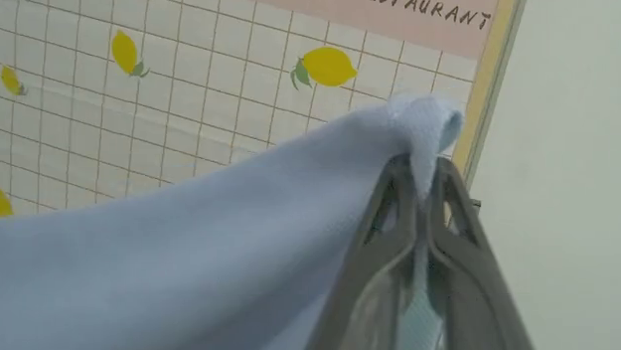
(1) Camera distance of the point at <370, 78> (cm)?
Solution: 62.4
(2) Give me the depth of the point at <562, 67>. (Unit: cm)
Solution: 67.6
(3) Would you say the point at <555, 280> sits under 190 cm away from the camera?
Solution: Yes.
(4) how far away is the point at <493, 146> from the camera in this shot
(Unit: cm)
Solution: 74.4
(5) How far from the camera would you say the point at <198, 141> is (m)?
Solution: 0.729
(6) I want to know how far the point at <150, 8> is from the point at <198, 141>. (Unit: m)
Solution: 0.190
